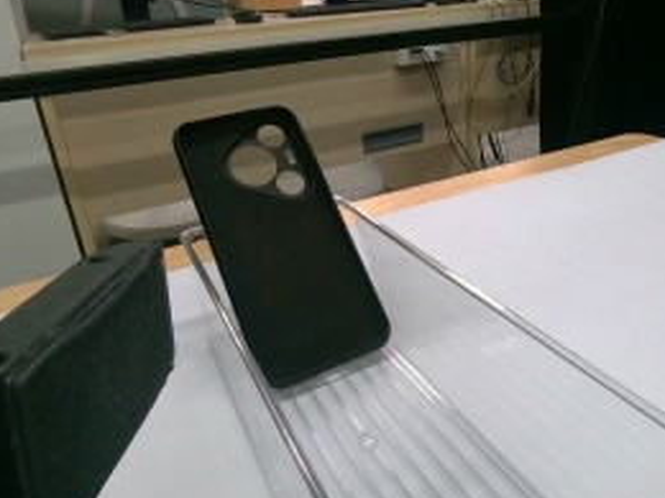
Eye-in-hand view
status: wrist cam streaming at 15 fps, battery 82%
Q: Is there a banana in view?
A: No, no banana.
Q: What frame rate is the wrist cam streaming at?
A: The wrist cam is streaming at 15 fps.
Q: Looking at this picture, how long is the black phone case at pixel (282, 246)? Give it in centimeters. Round it.
A: 16 centimeters.
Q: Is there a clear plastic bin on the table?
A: Yes, a clear plastic bin is on the table.
Q: How broad is the black phone case at pixel (282, 246)? Give it in centimeters. Round it.
A: 8 centimeters.
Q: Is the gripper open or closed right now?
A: I can't tell for sure, since only one dark block that may be a finger shows at the left edge.
